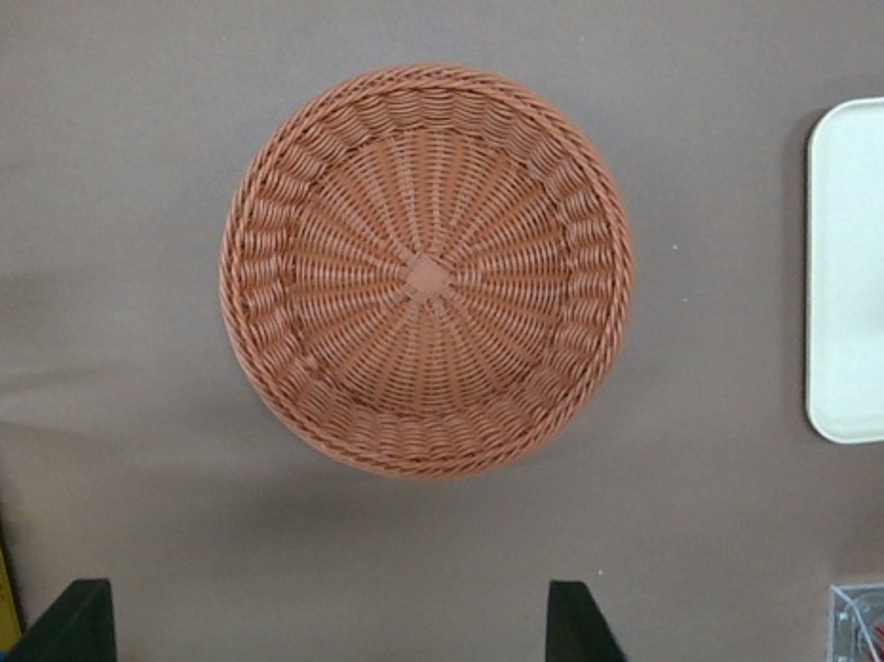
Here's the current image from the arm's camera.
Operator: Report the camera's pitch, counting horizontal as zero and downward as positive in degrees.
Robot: 81
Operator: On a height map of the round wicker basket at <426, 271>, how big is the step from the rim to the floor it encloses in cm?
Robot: 4.4
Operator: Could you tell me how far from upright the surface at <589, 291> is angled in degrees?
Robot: 34
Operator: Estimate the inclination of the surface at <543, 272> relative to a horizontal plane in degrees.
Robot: 3
